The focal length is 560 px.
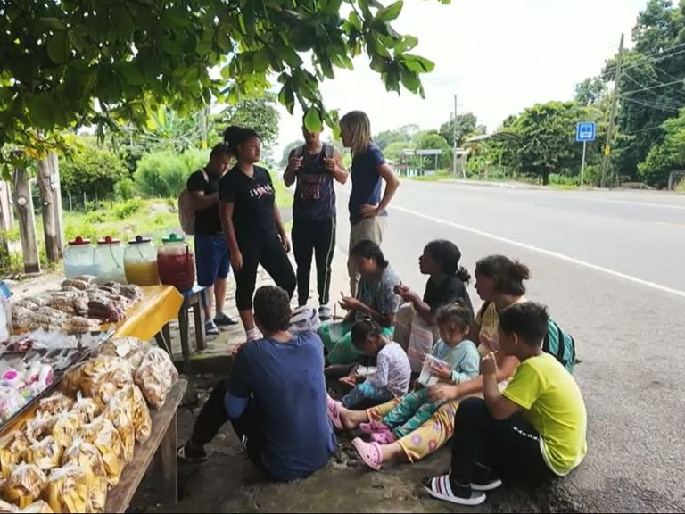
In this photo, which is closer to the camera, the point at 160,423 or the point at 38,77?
the point at 160,423

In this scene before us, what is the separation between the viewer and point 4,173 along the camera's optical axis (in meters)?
3.85

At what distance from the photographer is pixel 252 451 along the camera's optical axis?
2808mm

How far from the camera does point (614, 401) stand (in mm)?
3925

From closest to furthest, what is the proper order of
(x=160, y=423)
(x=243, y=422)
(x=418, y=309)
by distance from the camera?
(x=160, y=423) < (x=243, y=422) < (x=418, y=309)

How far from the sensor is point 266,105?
26663mm

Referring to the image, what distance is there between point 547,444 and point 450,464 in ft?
1.62

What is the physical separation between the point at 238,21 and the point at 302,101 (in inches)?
19.6

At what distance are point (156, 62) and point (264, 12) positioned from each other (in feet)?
2.36

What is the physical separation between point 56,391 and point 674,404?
12.4ft

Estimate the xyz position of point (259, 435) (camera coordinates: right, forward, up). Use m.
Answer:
(-0.42, 2.77, -0.90)

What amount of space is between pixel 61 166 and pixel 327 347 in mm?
18036

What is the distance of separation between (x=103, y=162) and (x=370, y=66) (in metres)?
21.1

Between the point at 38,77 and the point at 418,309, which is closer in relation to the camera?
the point at 38,77

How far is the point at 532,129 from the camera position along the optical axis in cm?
3595

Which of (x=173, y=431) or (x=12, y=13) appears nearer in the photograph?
(x=173, y=431)

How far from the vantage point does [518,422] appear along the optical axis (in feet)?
8.78

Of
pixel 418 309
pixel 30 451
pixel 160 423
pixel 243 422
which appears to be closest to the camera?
pixel 30 451

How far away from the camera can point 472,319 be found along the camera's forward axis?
340 centimetres

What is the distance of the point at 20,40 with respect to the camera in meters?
2.92

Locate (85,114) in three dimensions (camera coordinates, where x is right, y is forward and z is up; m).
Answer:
(-1.70, 3.56, 0.94)

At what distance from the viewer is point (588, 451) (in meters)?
3.22

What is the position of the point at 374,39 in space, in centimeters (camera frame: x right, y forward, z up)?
(13, 240, 93)
